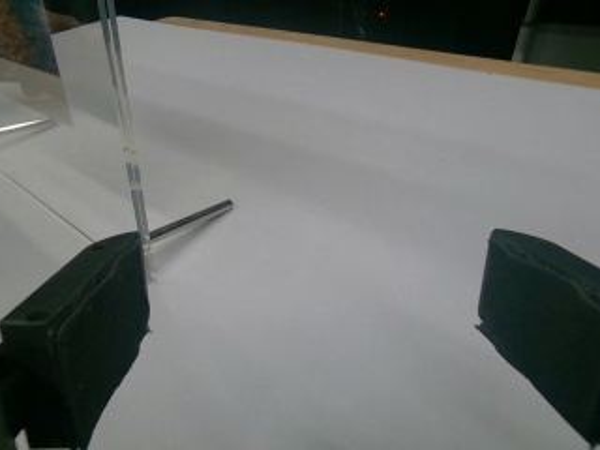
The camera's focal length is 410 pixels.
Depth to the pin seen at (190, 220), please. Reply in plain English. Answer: The depth is 22.1 centimetres.
